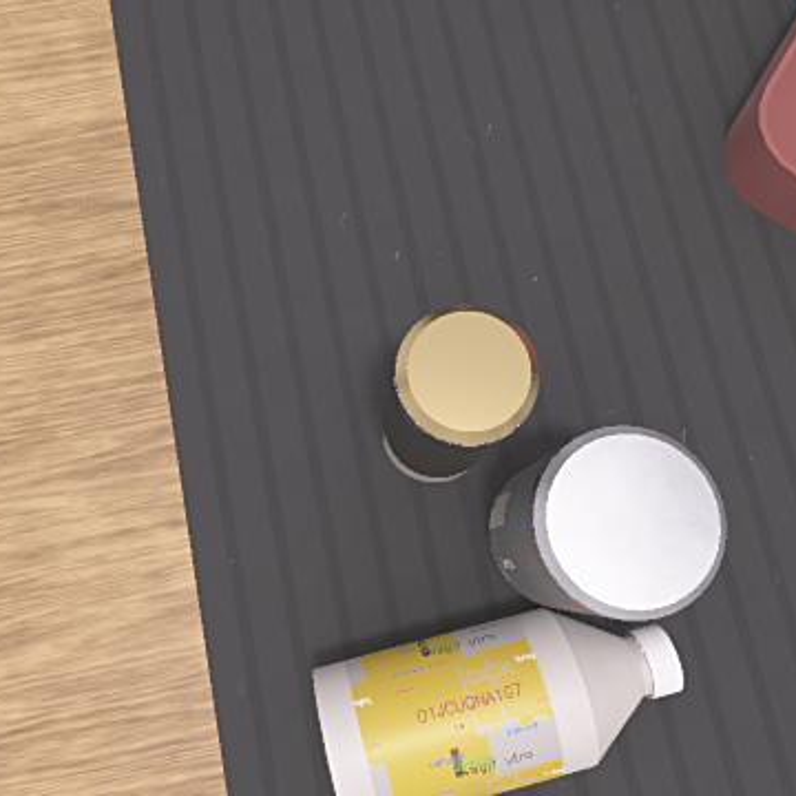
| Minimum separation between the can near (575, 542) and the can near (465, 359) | 2 centimetres |
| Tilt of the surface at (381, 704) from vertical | 59° |
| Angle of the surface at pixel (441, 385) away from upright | 90° |
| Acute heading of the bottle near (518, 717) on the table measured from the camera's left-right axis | 15° |
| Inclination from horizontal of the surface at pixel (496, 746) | 16° |
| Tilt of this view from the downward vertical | 13° |
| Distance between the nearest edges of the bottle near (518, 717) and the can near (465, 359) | 7 centimetres |
